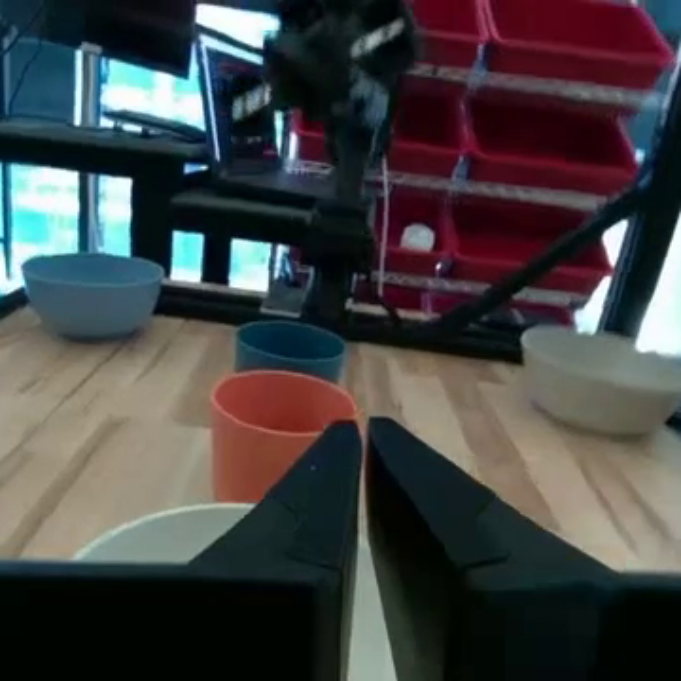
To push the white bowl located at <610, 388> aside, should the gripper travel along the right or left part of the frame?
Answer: right
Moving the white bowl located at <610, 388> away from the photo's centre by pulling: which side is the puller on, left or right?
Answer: right
